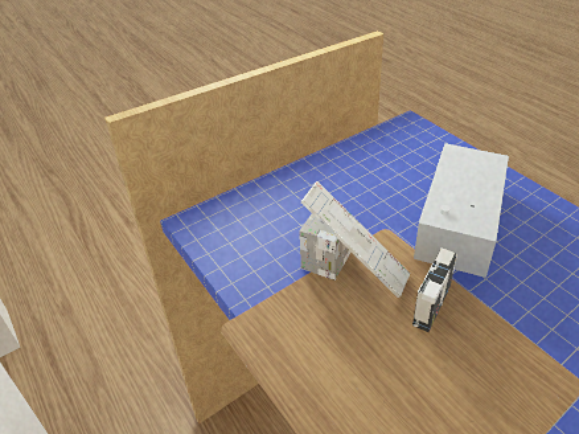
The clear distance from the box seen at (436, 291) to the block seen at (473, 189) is 3 centimetres.
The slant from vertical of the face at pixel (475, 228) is 89 deg.
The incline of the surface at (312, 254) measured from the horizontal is 90 deg.
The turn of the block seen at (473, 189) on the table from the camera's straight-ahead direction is 26 deg.
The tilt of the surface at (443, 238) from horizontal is 90 deg.
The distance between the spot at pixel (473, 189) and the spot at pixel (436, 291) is 22 centimetres.
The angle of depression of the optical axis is 42 deg.
